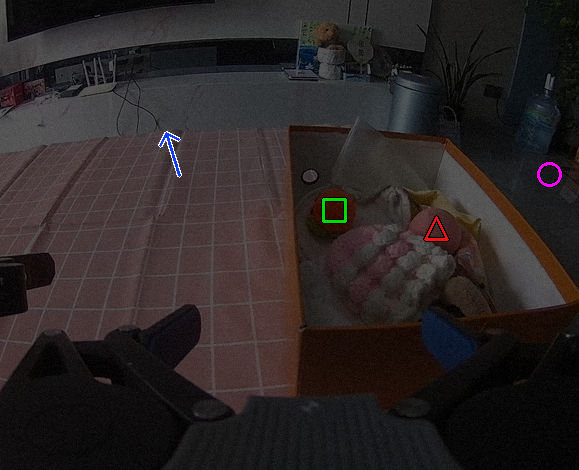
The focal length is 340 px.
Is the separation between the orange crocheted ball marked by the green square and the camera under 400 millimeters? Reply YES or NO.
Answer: YES.
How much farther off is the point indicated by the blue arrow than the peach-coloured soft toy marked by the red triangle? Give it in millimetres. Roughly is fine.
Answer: 384 millimeters.
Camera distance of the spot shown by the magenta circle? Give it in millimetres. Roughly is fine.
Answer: 1660 millimeters.
